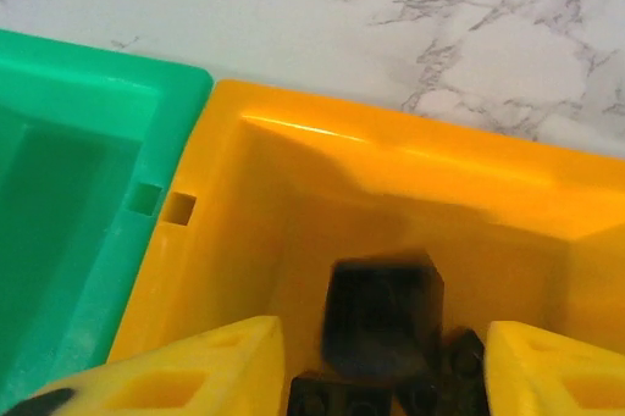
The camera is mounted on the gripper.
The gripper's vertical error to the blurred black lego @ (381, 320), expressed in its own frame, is 3 centimeters down.
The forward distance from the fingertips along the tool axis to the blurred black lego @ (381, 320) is 4 centimeters.
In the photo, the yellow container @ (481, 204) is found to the right of the gripper.
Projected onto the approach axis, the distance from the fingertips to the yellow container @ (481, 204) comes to 5 centimeters.
